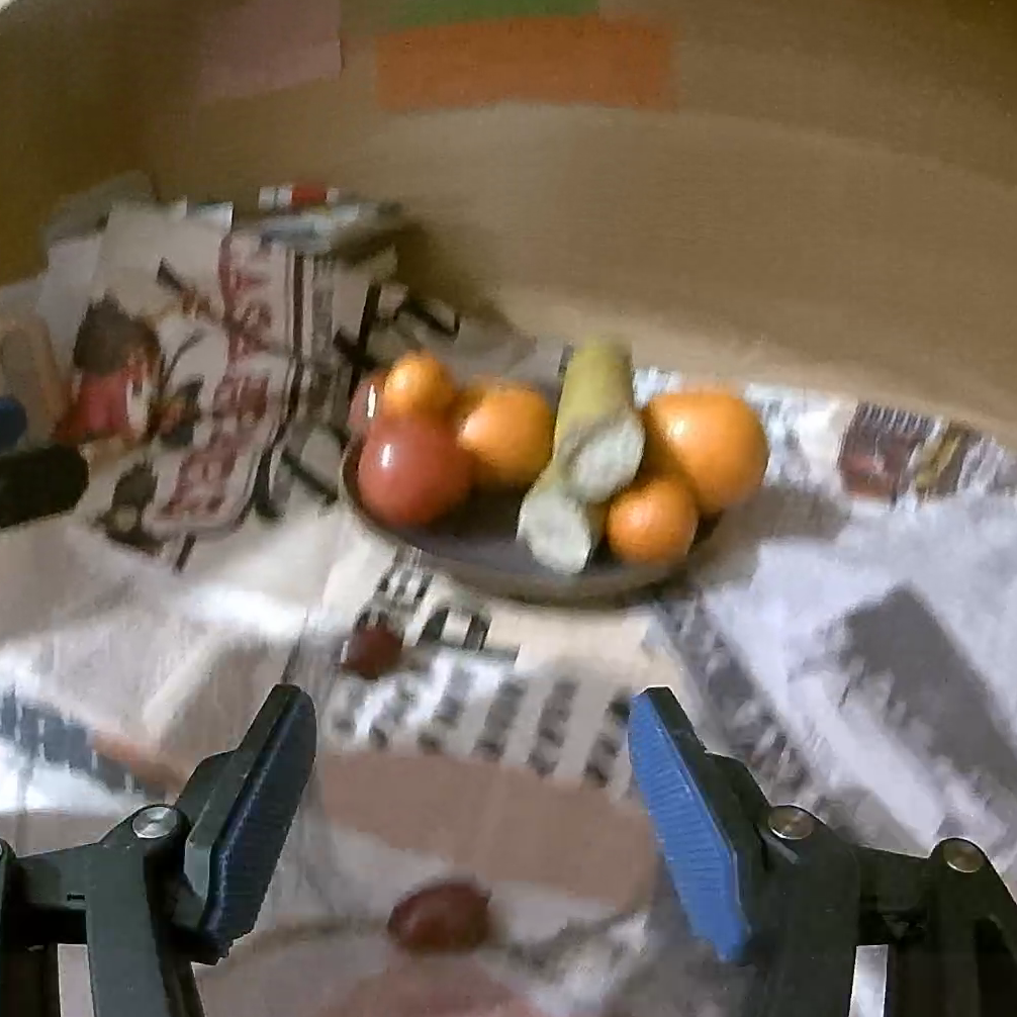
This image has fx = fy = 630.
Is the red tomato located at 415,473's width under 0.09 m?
yes
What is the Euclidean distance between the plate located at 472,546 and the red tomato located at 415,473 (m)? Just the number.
0.04
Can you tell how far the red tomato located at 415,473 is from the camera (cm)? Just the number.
26
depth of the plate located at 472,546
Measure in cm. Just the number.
27
